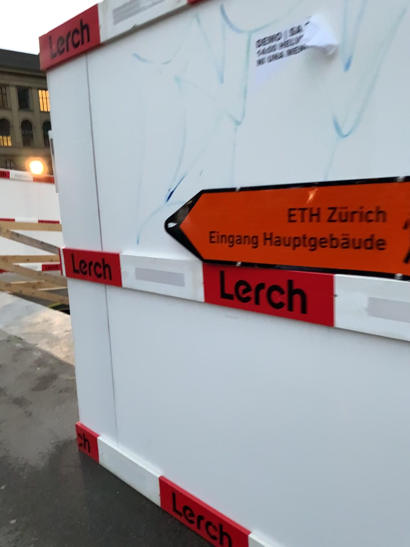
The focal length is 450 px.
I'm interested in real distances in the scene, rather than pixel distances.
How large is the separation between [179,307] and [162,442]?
2.14 ft

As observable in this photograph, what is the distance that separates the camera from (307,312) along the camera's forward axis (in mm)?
1300

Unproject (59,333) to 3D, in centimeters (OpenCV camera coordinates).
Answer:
(-136, 62, 428)

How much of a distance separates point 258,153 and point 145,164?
1.84 ft

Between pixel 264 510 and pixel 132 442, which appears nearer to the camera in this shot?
pixel 264 510

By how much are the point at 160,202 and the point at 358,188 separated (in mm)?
806

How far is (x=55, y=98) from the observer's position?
6.98 ft

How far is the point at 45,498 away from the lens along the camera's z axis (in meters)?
2.08

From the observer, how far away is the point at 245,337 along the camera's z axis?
149cm

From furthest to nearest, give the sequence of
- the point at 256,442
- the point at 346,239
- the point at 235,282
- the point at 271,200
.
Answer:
1. the point at 256,442
2. the point at 235,282
3. the point at 271,200
4. the point at 346,239

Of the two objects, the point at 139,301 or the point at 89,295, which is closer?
the point at 139,301

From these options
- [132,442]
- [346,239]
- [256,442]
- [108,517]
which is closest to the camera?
[346,239]

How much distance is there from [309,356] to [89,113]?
4.52 ft

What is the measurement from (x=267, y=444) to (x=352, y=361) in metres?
0.50

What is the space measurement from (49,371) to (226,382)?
7.59ft

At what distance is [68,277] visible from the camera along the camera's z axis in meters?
2.30

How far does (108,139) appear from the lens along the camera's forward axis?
6.15 ft

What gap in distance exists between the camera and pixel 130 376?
2061mm

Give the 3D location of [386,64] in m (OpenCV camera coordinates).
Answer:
(0.43, -0.48, 1.06)

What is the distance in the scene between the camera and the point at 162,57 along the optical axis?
1604 mm

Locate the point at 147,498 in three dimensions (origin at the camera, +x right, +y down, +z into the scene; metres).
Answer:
(-0.26, 1.05, 2.06)

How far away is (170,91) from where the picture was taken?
63.1 inches

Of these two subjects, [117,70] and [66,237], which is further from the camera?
[66,237]
